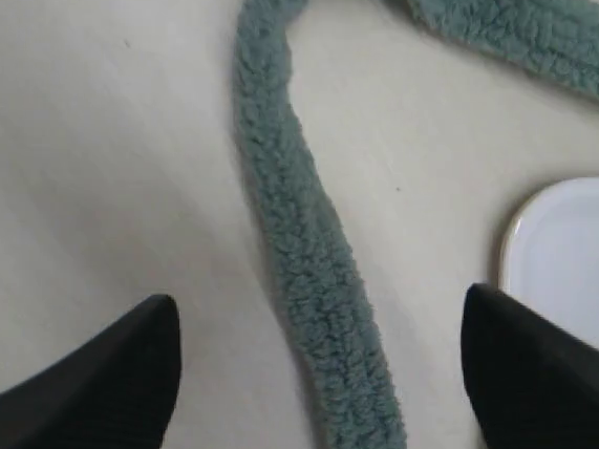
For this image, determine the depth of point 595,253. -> 8.5 inches or so.
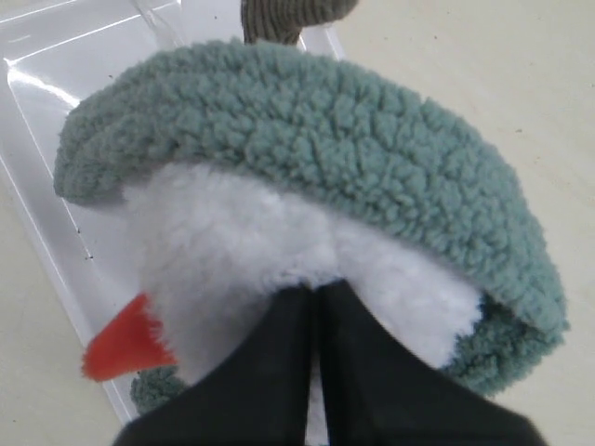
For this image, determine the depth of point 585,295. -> 12.9 inches or so.
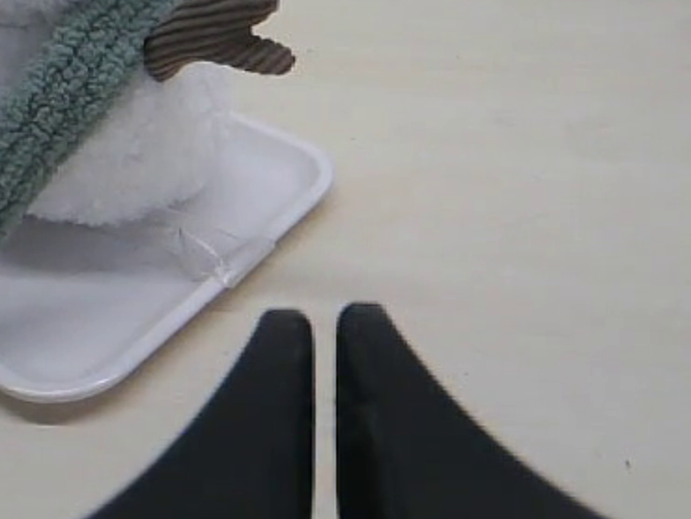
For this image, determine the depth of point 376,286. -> 16.3 inches or so.
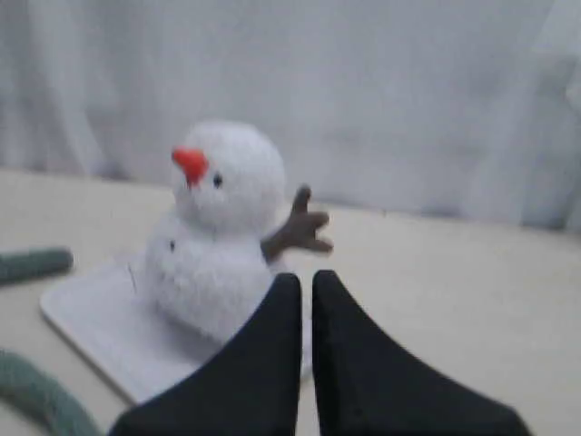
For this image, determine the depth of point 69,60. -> 26.6 inches or so.
